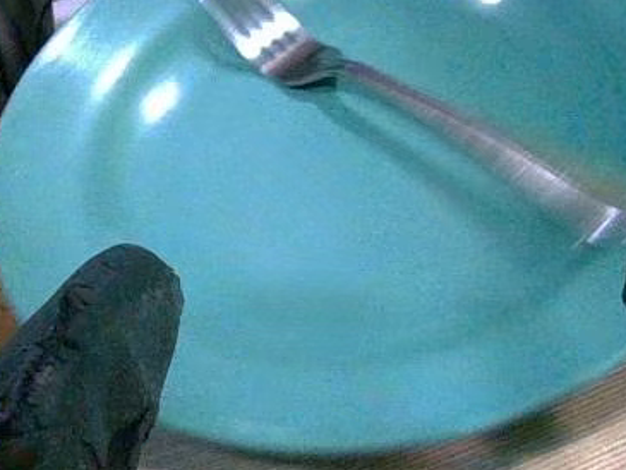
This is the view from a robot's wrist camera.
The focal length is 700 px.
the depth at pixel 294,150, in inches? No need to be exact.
9 in.
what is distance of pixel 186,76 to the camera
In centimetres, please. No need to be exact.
26 cm.
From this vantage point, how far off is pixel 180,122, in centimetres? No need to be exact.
25 cm.
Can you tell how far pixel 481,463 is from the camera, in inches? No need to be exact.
6 in.
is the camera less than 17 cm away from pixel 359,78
No.
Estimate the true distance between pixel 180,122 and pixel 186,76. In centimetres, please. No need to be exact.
2 cm.
